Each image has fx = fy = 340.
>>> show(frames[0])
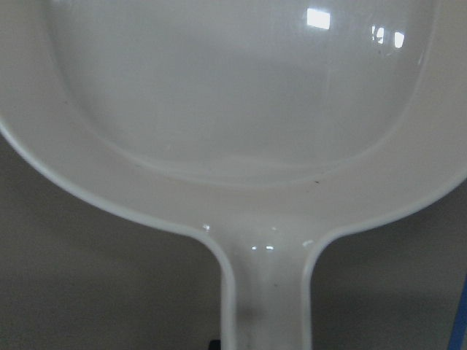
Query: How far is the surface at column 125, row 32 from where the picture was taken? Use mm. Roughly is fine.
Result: roughly 172 mm
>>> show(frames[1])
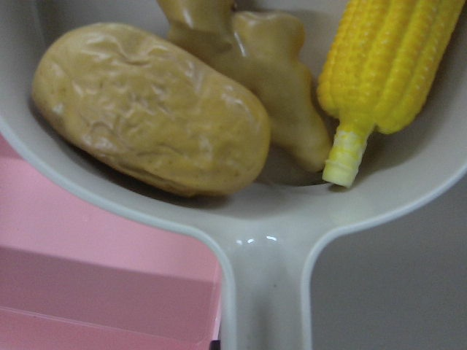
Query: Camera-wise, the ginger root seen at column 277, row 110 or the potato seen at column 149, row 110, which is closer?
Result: the potato
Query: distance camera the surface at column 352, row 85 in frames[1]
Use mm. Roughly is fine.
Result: roughly 145 mm
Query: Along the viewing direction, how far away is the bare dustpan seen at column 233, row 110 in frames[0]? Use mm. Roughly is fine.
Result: roughly 184 mm
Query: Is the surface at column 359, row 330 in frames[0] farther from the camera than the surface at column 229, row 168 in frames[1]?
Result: yes
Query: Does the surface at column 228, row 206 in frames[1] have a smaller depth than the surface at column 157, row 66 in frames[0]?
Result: yes
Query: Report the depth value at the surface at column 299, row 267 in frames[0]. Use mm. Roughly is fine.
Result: roughly 160 mm
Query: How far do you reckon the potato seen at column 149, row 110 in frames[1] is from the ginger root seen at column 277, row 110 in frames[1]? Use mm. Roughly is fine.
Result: roughly 62 mm
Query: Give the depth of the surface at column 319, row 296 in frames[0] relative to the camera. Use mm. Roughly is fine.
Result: roughly 210 mm
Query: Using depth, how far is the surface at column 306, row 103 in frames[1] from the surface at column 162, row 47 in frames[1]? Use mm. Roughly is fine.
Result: roughly 71 mm
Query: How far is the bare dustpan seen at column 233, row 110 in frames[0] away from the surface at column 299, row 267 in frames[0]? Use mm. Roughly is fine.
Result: roughly 89 mm
